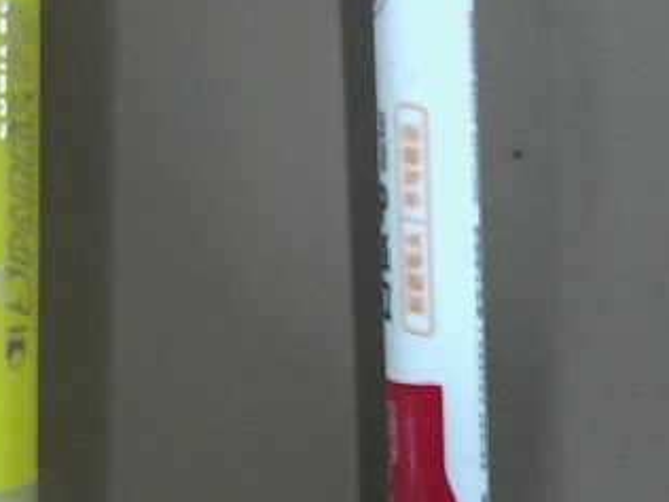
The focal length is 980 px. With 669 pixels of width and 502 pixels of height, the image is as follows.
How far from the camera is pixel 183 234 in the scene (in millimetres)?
162

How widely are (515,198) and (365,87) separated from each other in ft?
0.101

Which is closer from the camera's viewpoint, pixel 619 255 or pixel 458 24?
pixel 458 24

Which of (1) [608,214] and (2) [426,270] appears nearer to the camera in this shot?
(2) [426,270]

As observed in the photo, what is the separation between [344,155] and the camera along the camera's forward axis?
16.1 cm

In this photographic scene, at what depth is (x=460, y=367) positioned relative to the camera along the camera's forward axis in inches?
5.56

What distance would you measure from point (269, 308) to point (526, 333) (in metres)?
0.042

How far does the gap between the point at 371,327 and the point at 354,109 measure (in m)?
0.036

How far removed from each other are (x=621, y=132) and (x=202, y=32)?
0.233 ft

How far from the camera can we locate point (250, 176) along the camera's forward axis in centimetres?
16.2

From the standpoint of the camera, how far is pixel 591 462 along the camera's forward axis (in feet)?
0.532

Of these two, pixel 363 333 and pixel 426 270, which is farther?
pixel 363 333

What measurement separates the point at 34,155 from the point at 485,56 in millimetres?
74

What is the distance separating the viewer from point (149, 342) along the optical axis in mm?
162

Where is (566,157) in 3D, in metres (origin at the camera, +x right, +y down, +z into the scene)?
(0.038, -0.015, 0.161)

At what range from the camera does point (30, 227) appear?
153mm

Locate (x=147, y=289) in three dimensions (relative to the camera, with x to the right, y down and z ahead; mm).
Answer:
(-30, 6, 162)

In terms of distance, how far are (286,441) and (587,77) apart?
0.078m

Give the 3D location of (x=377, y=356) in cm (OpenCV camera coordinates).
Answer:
(0.7, 1.7, 16.2)

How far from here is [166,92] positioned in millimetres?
161

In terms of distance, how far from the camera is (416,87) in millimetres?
139
